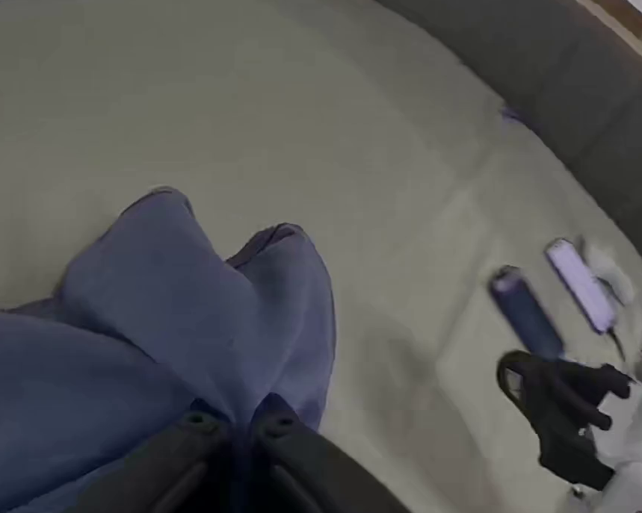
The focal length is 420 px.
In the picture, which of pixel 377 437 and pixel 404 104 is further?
pixel 404 104

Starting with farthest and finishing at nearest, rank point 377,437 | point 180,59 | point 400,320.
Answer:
point 180,59 → point 400,320 → point 377,437

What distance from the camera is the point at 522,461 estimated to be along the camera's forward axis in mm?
427

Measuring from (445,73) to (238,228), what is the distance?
24.31 inches

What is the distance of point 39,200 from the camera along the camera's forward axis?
36.1cm

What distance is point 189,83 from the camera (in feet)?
1.806

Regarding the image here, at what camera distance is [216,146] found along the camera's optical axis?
494 millimetres

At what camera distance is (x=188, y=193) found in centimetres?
44.0

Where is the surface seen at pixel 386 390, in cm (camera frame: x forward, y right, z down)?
(41.0, 6.7, 13.3)

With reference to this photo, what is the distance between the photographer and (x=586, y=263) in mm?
665

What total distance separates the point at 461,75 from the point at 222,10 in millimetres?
515

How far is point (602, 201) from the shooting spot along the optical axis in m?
0.744

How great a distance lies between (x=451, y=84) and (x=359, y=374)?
639 millimetres

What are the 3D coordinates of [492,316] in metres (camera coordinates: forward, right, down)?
(0.523, 0.223, 0.078)

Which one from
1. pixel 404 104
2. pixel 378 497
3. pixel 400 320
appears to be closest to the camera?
pixel 378 497

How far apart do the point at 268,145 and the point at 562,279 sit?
19.76 inches

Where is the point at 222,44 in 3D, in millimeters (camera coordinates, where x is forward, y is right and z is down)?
(643, -158, -360)

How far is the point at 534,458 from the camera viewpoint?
0.433 meters

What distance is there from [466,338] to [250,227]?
28.3cm

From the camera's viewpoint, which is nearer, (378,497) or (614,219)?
(378,497)

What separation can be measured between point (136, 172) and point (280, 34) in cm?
46.3

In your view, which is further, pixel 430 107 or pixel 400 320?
pixel 430 107

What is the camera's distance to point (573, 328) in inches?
22.78
